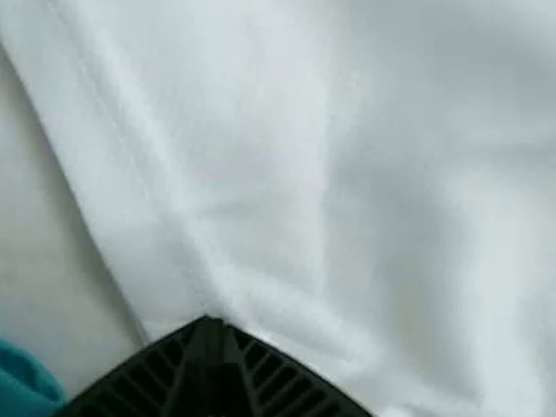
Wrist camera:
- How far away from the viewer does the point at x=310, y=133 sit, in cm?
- Around 12.1 centimeters.
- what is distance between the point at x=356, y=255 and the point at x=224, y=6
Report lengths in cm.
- Straight line: 5.0 centimeters.
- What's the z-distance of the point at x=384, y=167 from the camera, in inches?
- Looks like 4.7 inches.
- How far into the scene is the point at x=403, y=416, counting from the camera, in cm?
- Approximately 12.4 centimeters.
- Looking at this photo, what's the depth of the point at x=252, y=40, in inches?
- Depth: 4.7 inches.
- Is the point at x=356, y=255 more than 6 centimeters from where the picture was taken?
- Yes.
